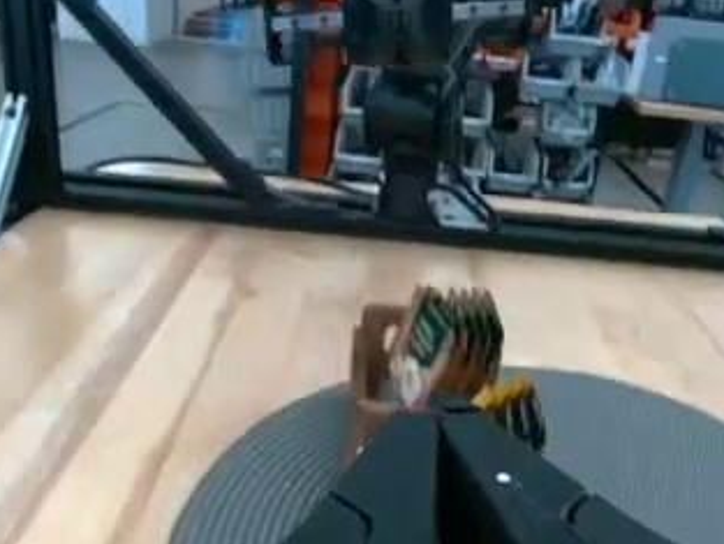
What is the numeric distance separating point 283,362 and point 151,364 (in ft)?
0.274

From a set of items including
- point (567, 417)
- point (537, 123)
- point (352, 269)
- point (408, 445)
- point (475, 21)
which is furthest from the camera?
point (537, 123)

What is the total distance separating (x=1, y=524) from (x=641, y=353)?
424 mm

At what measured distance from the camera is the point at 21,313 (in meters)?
0.530

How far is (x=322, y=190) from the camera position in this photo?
78.2 centimetres

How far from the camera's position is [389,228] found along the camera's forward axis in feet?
2.356

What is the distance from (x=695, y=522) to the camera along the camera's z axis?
37.5 cm

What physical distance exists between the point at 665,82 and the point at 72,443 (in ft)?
6.276

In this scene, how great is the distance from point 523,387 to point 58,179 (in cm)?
55.0

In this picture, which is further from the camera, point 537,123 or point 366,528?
point 537,123

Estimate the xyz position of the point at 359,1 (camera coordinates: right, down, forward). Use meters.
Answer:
(-0.001, -0.173, 0.492)

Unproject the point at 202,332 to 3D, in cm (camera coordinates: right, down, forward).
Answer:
(-11.0, 4.2, 52.5)

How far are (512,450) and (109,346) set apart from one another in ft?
1.477

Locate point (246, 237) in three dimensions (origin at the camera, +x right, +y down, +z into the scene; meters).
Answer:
(-0.106, -0.031, 0.700)

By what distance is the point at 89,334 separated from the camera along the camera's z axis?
0.509 meters

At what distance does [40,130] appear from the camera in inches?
28.08

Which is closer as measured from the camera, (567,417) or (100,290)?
(567,417)

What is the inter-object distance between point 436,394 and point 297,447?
0.281 feet

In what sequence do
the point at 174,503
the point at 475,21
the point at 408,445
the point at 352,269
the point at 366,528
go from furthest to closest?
1. the point at 352,269
2. the point at 475,21
3. the point at 174,503
4. the point at 408,445
5. the point at 366,528

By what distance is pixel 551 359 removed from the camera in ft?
1.730

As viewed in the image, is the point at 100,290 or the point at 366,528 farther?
the point at 100,290

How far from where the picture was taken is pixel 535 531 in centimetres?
6.8

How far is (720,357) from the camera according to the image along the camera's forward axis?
1.794 feet
